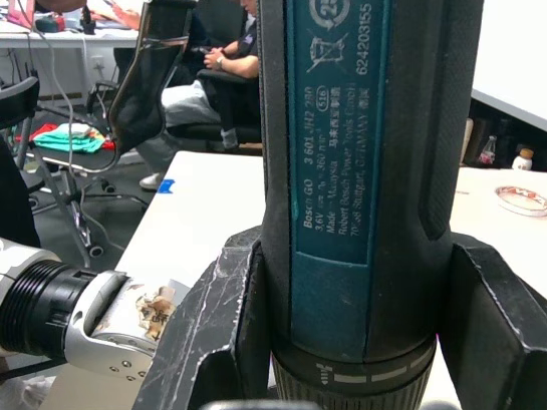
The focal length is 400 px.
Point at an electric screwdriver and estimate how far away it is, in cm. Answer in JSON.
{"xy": [368, 113], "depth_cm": 5.9}
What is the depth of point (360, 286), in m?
0.068
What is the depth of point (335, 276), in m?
0.068
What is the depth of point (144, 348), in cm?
21.3
